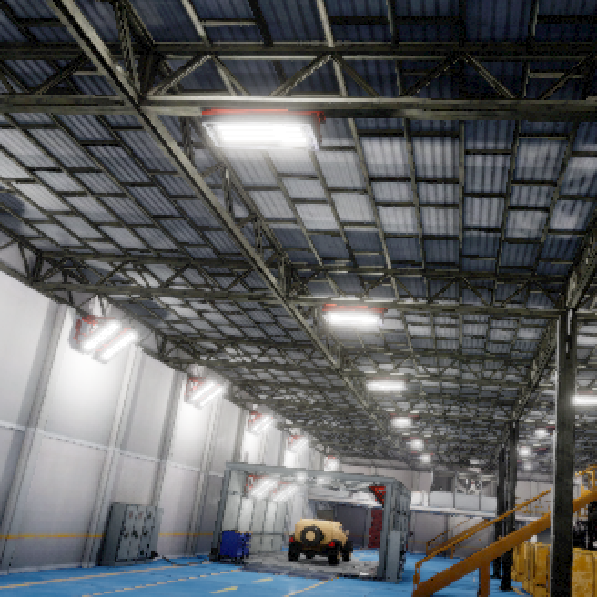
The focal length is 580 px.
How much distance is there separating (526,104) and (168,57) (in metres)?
5.51

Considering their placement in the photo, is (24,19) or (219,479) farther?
(219,479)

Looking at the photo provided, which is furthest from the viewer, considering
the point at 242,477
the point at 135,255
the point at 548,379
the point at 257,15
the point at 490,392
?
the point at 242,477

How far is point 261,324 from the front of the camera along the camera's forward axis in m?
22.5

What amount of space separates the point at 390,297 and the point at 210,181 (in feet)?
22.6

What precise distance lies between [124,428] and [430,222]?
1469 cm

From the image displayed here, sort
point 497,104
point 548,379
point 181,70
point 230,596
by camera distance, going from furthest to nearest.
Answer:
point 548,379, point 230,596, point 181,70, point 497,104

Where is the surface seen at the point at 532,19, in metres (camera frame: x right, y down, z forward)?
(3.16, -3.69, 7.88)

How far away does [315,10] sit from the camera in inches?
342

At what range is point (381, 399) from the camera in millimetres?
29885

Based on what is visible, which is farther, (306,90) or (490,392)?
(490,392)

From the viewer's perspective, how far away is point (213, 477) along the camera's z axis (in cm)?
3037

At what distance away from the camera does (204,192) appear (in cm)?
1168

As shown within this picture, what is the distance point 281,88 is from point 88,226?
30.8ft

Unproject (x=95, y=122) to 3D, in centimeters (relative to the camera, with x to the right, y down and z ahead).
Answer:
(-367, -319, 1232)

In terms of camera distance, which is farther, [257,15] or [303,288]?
[303,288]

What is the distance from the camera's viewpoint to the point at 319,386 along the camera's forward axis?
102ft

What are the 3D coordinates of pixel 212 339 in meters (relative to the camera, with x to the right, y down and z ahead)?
(-3.40, 1.85, 25.11)

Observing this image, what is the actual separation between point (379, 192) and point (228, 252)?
18.5 ft

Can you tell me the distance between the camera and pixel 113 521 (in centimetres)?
2183

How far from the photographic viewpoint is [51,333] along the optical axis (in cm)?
1934

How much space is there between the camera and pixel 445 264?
15022 mm

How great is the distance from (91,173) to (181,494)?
57.3 ft
